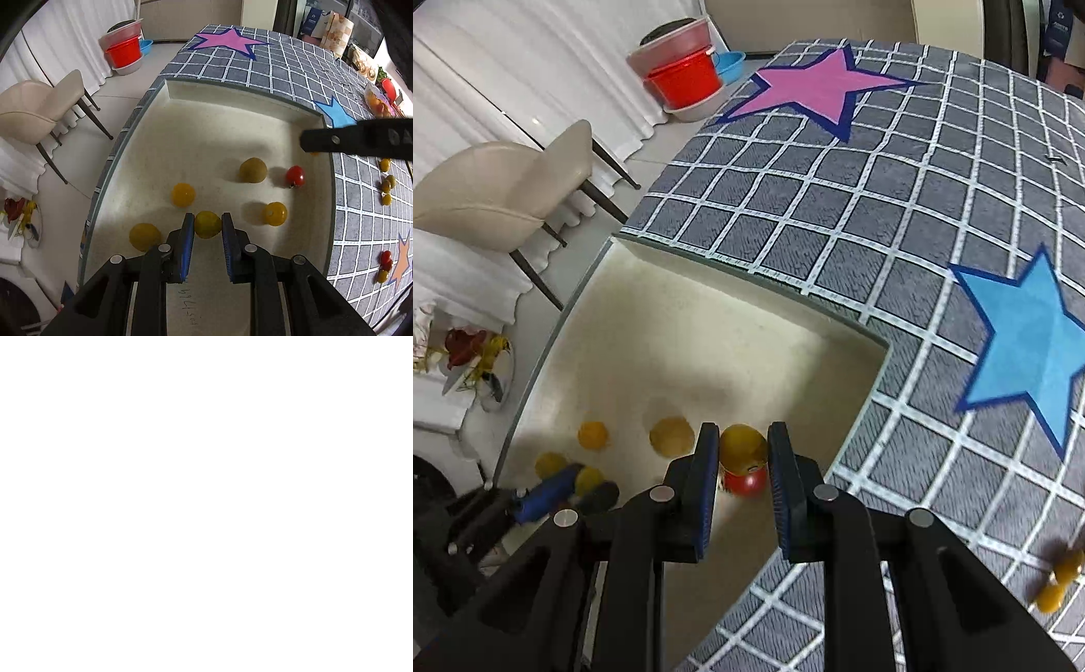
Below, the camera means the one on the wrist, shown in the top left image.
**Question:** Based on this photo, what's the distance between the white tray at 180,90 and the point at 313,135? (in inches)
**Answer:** 6.5 in.

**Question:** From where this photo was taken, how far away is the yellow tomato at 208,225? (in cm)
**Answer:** 11.3 cm.

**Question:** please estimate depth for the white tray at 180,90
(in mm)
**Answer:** 184 mm.

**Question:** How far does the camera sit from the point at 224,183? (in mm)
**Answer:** 152 mm.

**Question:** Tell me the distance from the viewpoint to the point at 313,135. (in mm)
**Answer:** 101 mm.

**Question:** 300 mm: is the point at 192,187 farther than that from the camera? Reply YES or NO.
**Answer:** NO.

